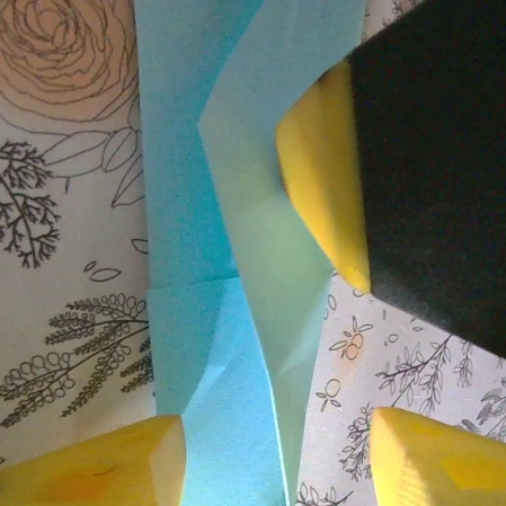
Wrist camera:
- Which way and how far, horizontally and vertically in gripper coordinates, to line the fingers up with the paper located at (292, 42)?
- Right 4mm, then up 76mm.
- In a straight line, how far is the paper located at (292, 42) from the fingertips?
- Approximately 92mm.
